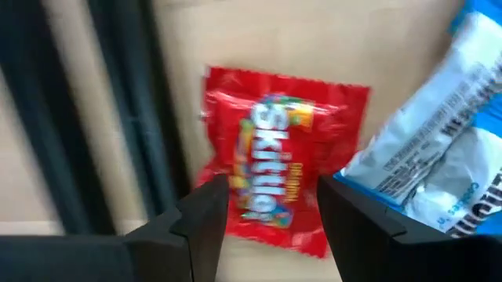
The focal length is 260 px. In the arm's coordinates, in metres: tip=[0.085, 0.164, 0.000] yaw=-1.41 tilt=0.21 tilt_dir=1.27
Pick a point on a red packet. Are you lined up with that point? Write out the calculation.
Red packet: pixel (279, 184)
Spot straight below the gripper: (276, 185)
Offset right in the image ≈ 0.001 m
Offset up in the image ≈ 0.000 m
Image right, in the arm's axes = (cos(yaw), sin(yaw)) = (cos(-1.41), sin(-1.41)) = (0.160, -0.987)
Image up, in the arm's axes = (-sin(yaw), cos(yaw)) = (0.987, 0.160)
Move = offset right · image right + offset up · image up = 0.001 · (0.160, -0.987) + 0.000 · (0.987, 0.160) = (0.000, -0.001) m
Goal = tip + move = (0.085, 0.164) + (0.000, -0.001) = (0.085, 0.163) m
Distance to move = √(0.000² + (-0.001)²) = 0.001 m
Lined up (within 0.02 m)? 0.001 < 0.02, so yes
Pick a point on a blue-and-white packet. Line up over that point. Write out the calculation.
Blue-and-white packet: pixel (437, 156)
Spot straight below the gripper: (276, 185)
Offset right in the image ≈ 0.061 m
Offset up in the image ≈ 0.016 m
Image right, in the arm's axes = (cos(yaw), sin(yaw)) = (cos(-1.41), sin(-1.41)) = (0.160, -0.987)
Image up, in the arm's axes = (-sin(yaw), cos(yaw)) = (0.987, 0.160)
Move = offset right · image right + offset up · image up = 0.061 · (0.160, -0.987) + 0.016 · (0.987, 0.160) = (0.026, -0.058) m
Goal = tip + move = (0.085, 0.164) + (0.026, -0.058) = (0.111, 0.106) m
Distance to move = √(0.026² + (-0.058)²) = 0.064 m
Lined up before moving (within 0.02 m)? 0.064 ≥ 0.02, so no
